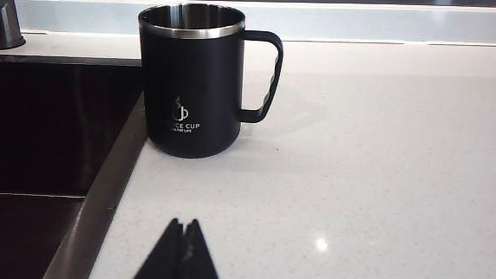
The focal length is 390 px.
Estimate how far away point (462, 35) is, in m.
0.60
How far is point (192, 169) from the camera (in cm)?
31.1
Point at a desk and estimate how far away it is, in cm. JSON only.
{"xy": [357, 163], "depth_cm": 32.6}
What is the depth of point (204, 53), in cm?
26.6
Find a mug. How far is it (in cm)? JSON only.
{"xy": [193, 88], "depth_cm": 27.6}
